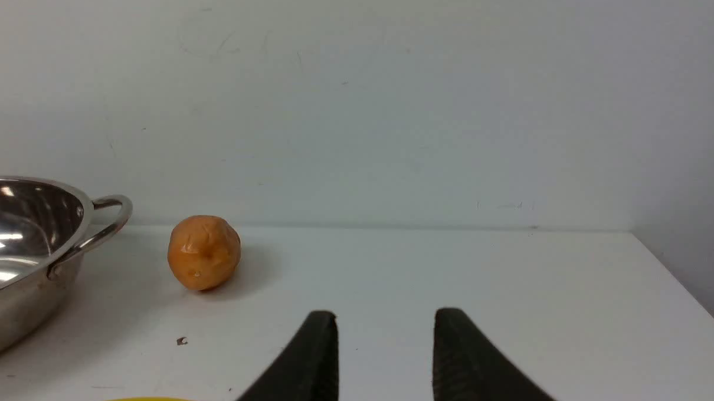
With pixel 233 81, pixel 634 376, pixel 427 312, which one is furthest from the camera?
pixel 233 81

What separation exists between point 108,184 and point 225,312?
241 mm

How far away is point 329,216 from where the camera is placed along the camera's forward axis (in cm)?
60.0

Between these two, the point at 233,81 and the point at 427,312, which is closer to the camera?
the point at 427,312

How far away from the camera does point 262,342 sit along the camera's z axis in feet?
1.374

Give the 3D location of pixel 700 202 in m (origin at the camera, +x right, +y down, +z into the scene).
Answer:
(0.373, 0.002, 0.575)

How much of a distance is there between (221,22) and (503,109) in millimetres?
286

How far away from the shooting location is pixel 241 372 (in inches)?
15.26

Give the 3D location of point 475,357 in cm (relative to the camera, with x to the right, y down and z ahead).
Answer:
(2.0, 2.7, 9.1)

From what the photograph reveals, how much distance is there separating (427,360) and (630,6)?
1.206 feet

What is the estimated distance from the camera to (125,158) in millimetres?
581

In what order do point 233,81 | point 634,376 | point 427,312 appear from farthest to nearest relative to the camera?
point 233,81
point 427,312
point 634,376

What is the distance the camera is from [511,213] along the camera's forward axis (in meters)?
0.591

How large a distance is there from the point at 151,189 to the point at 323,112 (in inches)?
8.36

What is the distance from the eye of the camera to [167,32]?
521mm

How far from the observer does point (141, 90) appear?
54.7 cm

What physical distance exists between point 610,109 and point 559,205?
0.371ft

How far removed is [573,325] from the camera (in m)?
0.439

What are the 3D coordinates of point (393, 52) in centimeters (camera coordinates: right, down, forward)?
(3.5, -14.2, 51.7)

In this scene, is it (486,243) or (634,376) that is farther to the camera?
(486,243)

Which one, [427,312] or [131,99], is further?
[131,99]

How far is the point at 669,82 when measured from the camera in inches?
20.38

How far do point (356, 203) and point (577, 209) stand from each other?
0.798 ft
